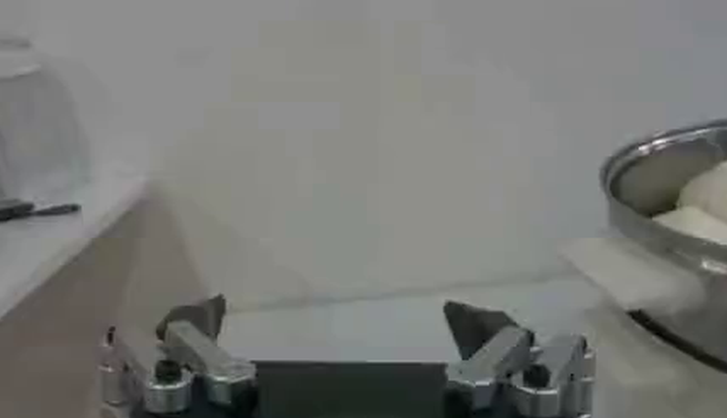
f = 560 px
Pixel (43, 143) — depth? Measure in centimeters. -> 68.2 cm.
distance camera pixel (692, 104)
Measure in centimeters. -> 67.4 cm.
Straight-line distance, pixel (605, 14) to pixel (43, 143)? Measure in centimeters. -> 69.8 cm.
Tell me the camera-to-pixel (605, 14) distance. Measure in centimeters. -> 64.1 cm.
